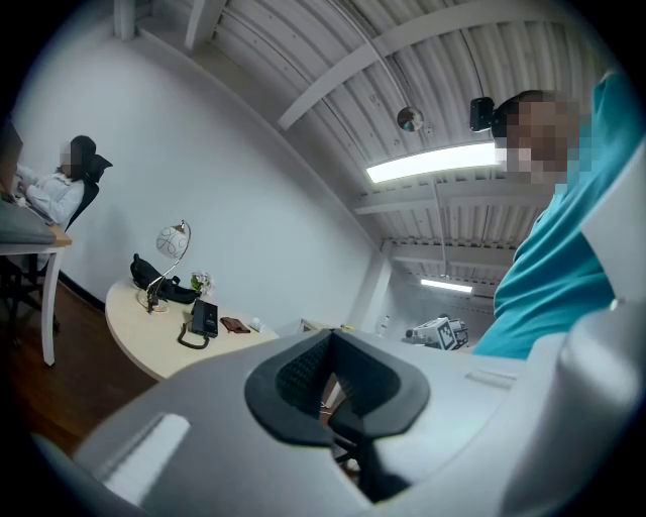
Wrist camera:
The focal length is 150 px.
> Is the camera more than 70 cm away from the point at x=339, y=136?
yep
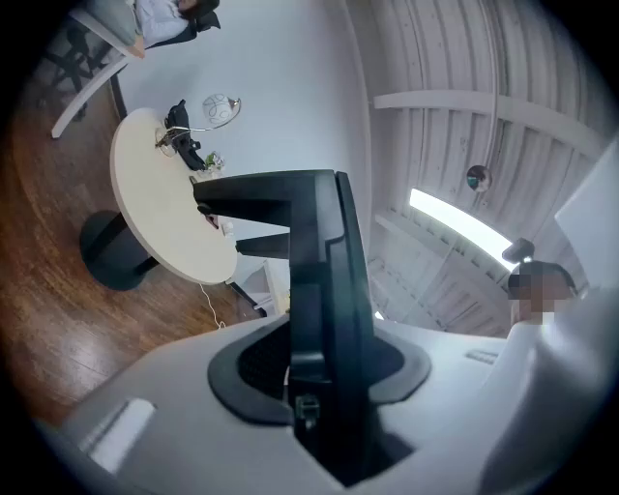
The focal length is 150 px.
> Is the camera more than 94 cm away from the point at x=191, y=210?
nope
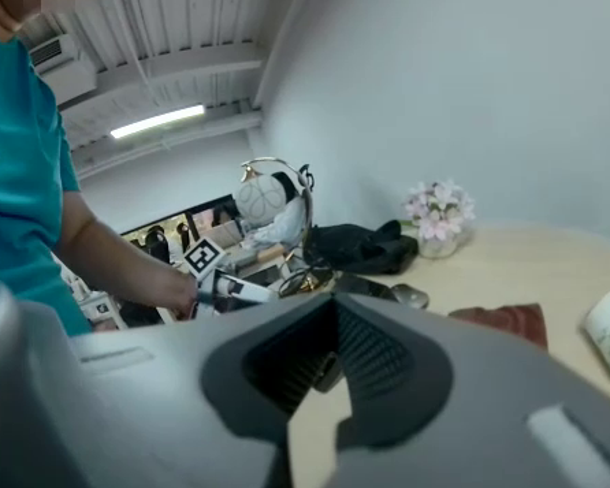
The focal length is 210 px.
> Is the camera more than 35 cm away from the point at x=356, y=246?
yep
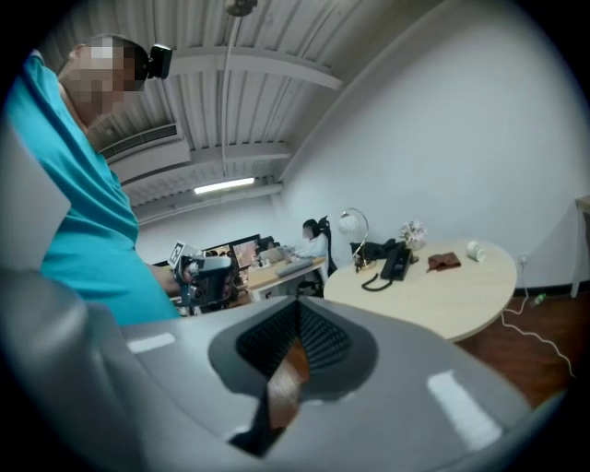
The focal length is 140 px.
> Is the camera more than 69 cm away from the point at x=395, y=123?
yep
